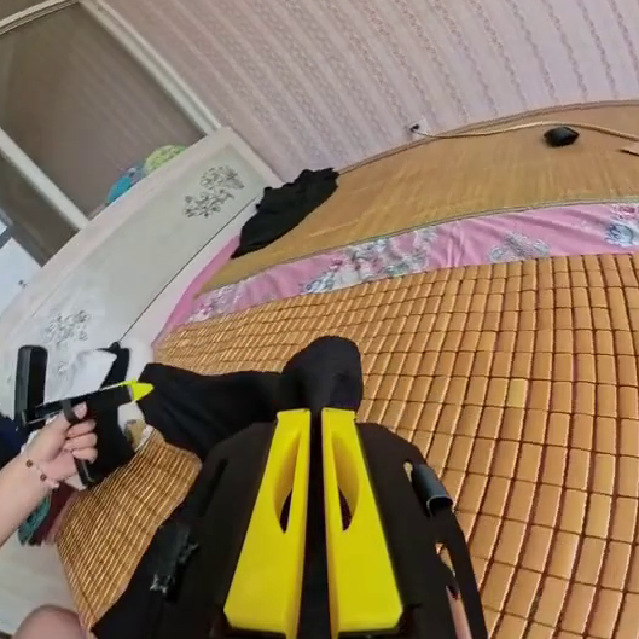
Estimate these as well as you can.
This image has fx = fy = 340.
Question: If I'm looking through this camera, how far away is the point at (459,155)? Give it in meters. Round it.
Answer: 0.96m

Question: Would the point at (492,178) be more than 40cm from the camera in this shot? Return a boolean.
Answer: True

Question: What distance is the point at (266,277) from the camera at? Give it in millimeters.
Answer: 986mm

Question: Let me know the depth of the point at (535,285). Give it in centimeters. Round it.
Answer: 41cm

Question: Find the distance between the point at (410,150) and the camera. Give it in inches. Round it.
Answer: 50in

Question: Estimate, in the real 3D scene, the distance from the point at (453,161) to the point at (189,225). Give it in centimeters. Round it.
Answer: 105cm

